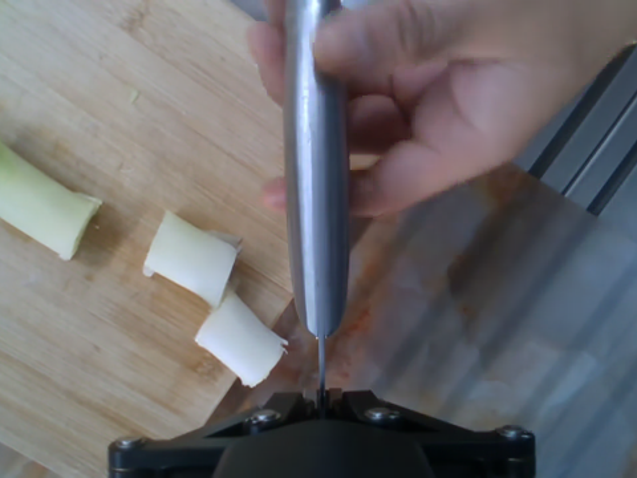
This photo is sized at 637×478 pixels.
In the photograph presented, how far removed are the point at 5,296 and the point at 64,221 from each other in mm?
52

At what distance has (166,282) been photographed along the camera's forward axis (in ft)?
0.960

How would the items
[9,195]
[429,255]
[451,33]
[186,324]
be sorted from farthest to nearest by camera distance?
1. [429,255]
2. [186,324]
3. [9,195]
4. [451,33]

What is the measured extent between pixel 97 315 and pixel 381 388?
0.504 ft

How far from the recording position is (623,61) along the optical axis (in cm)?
32.0

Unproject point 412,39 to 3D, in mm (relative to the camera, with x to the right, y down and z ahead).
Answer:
(22, -47, 142)

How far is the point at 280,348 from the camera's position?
29.0cm

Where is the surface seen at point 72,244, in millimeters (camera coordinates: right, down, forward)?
(-109, 3, 271)

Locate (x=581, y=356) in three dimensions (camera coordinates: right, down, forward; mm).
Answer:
(150, 67, 340)

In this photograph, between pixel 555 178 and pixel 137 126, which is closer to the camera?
pixel 137 126

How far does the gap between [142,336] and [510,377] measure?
201 mm

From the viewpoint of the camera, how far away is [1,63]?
0.272 m

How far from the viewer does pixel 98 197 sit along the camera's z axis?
0.284 metres

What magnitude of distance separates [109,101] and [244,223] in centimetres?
8.3

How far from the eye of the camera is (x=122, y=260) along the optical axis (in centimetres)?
28.9

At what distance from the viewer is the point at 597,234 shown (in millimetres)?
331

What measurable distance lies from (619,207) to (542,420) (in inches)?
5.05

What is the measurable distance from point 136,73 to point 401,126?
5.38 inches

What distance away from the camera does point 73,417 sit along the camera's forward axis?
299mm

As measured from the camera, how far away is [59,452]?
302 mm

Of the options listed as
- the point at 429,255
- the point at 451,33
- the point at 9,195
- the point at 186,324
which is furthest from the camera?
the point at 429,255

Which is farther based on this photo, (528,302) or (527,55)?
(528,302)

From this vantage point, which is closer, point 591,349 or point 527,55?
point 527,55
